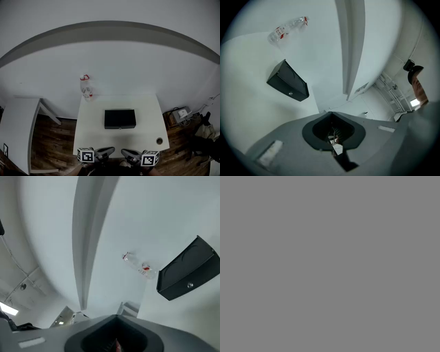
From the camera, the point at (78, 233) is more distant than the box @ (191, 269) by 479 mm.
From the camera, the point at (133, 217) is more distant than the point at (164, 276) by 171 mm.
From the camera, the point at (86, 252) is more distant than the point at (177, 322) by 711 mm.
From the camera, the point at (58, 245) is more distant than the point at (161, 249) by 300 mm.
The real-world distance between the box @ (191, 269) and the point at (133, 217) is approximately 444 mm.
The distance from the point at (161, 249) to the point at (86, 252) is 707 mm.
A string stretched from the point at (78, 233) to the point at (177, 322) would measure 809 mm.
